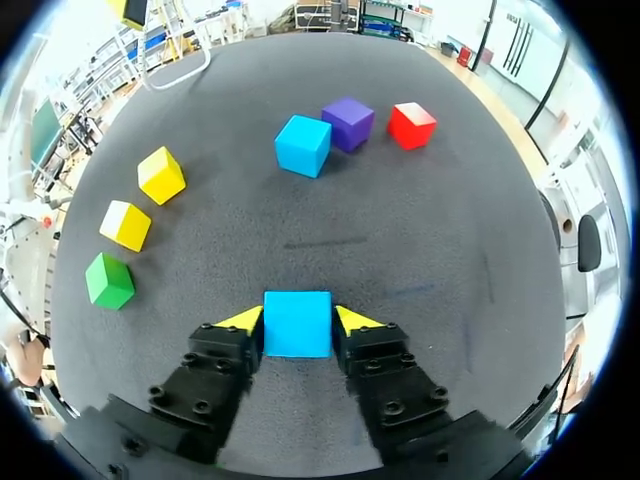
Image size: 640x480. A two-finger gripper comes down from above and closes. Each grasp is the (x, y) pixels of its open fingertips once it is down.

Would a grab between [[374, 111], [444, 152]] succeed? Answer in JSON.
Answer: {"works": true}

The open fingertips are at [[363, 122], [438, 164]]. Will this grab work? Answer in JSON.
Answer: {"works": false, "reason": "slips"}

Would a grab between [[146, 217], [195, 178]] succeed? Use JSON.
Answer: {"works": false, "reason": "blocked"}

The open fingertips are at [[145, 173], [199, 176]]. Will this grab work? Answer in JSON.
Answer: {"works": true}

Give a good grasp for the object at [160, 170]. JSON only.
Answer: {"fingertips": [[143, 197], [190, 163]]}

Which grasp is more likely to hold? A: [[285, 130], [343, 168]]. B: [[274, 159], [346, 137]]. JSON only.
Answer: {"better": "A", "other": "blocked"}

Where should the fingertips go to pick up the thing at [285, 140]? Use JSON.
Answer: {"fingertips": [[264, 152], [341, 168]]}

